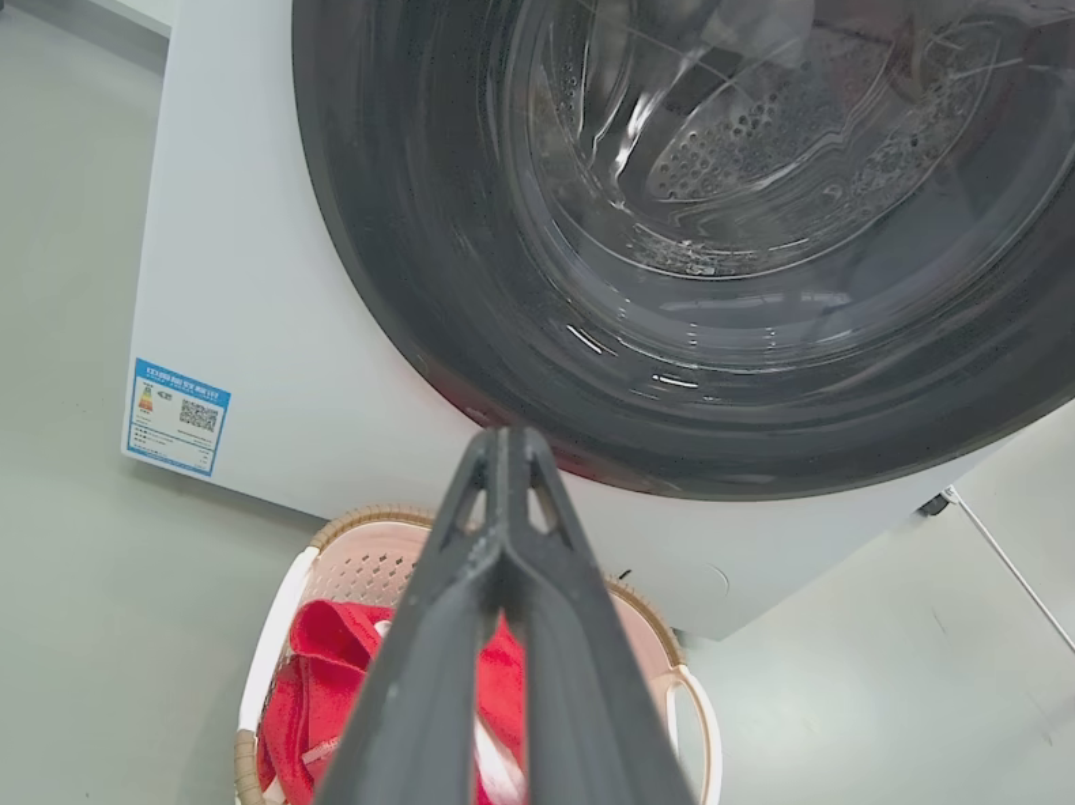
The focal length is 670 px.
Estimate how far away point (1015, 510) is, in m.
1.43
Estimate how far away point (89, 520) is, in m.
0.54
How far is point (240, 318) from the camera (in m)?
0.45
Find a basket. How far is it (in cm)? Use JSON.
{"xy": [353, 563], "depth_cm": 48.8}
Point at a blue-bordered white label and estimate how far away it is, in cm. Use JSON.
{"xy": [177, 403], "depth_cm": 51.0}
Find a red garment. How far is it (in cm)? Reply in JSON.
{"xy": [335, 638], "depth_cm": 44.9}
